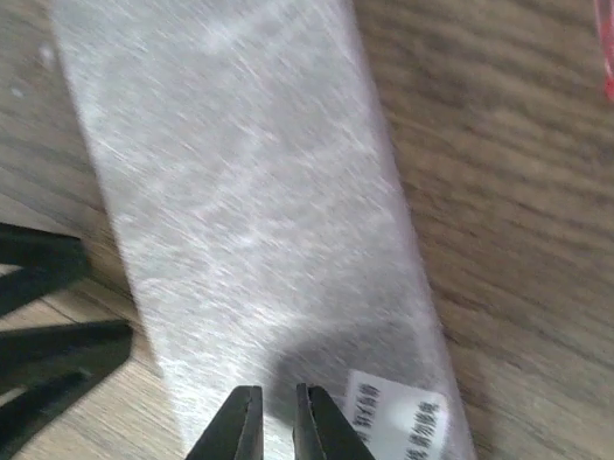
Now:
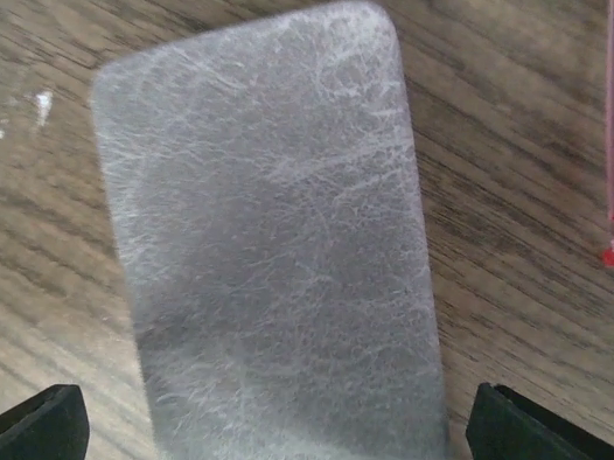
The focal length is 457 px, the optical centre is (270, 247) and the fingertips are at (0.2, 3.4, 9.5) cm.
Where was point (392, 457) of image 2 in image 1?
[360, 317]
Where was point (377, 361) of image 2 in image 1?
[330, 216]
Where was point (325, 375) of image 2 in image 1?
[284, 240]
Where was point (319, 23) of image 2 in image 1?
out of view
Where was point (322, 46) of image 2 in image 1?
out of view
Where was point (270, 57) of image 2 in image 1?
out of view
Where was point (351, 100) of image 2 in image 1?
out of view
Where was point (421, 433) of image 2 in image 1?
[386, 287]
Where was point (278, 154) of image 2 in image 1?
[207, 23]
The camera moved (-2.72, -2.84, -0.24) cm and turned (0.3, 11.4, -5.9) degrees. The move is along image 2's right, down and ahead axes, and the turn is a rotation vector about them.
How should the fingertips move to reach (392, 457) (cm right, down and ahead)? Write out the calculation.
Same point in image 1: (360, 317)
Lens distortion: small
Corrected for the turn = (360, 317) rotated by (-0.3, -11.4, 5.9) degrees = (261, 322)
Shift in y = 322 − 457 = -135 px
Pixels from centre = 322 − 247 = 75 px
Depth = (focal length × move down − pixels from centre × move ahead) / shift = (457 × (-2.84) − 75 × (-0.24)) / (-135) = (-1297.88 − (-18)) / (-135) = -1279.88 / (-135) = 9.5 cm
Right of the camera = (x − centre x) × depth / focal length = (392 − 270) × 9.5 / 457 = 2.5 cm
Down from the camera = (y − centre y) × depth / focal length = (457 − 247) × 9.5 / 457 = 4.4 cm
Offset = (right, down, depth) − fingertips = (2.5, 4.4, 9.5) − (0.2, 3.4, 9.5) = (2.3, 1.0, 0.0) cm
Would the fingertips close on that exact spot? maybe
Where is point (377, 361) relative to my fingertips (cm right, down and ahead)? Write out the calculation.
Same point in image 1: (330, 216)
Lens distortion: small
Corrected for the turn = (330, 216) rotated by (-0.3, -11.4, 5.9) degrees = (242, 220)
Shift in y = 220 − 361 = -141 px
Pixels from centre = 220 − 247 = -27 px
Depth = (focal length × move down − pixels from centre × move ahead) / shift = (457 × (-2.84) − (-27) × (-0.24)) / (-141) = (-1297.88 − 6.48) / (-141) = -1304.36 / (-141) = 9.3 cm
Right of the camera = (x − centre x) × depth / focal length = (377 − 270) × 9.3 / 457 = 2.2 cm
Down from the camera = (y − centre y) × depth / focal length = (361 − 247) × 9.3 / 457 = 2.3 cm
Offset = (right, down, depth) − fingertips = (2.2, 2.3, 9.3) − (0.2, 3.4, 9.5) = (2.0, -1.1, -0.2) cm
Would the fingertips close on that exact spot? maybe
